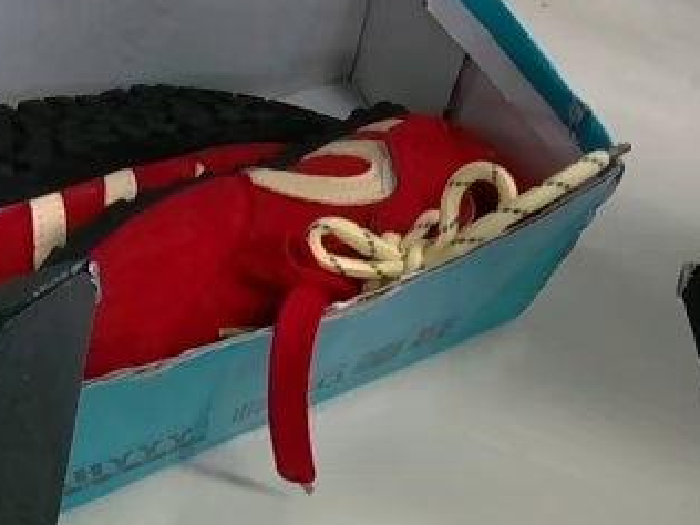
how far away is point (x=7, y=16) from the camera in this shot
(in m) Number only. 0.230
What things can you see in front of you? I can see a pair of red shoes with laces in an open blue box, and my dark gripper jaws at the edges.
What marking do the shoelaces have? The pale laces are dotted with small dark flecks.
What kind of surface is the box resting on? A plain, whitish surface
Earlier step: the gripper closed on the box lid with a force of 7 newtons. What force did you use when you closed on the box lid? 7 newtons
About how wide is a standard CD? About 12 centimetres
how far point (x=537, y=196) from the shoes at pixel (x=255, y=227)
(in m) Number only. 0.067
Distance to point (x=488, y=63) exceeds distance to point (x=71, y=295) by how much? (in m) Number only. 0.150
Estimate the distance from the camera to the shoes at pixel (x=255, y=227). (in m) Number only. 0.207
